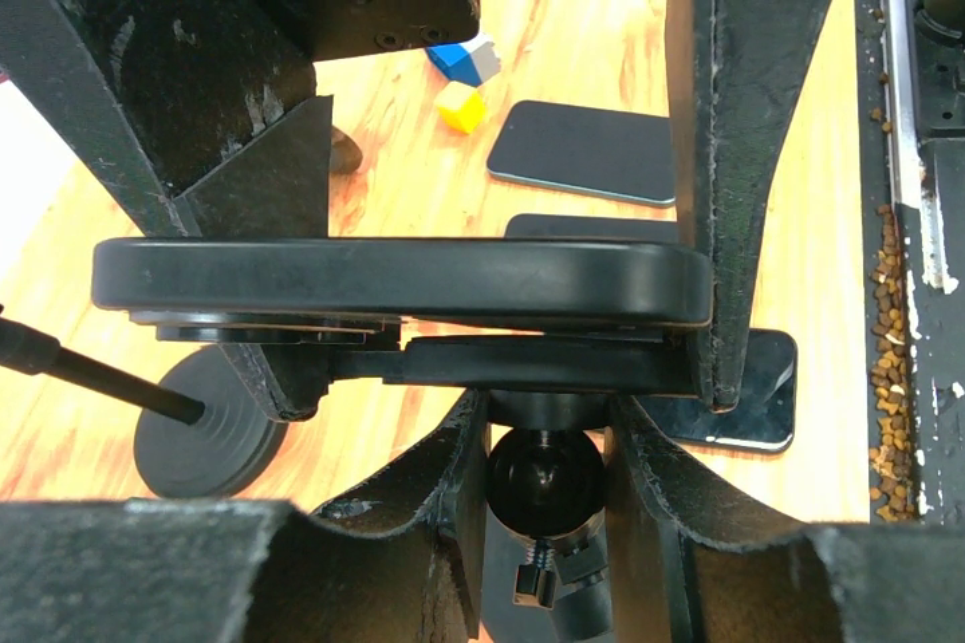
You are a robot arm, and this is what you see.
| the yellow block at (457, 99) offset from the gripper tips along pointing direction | 33.3 centimeters |
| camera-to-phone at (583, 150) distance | 41.5 centimeters |
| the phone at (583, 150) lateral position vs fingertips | 1.9 centimeters to the right |
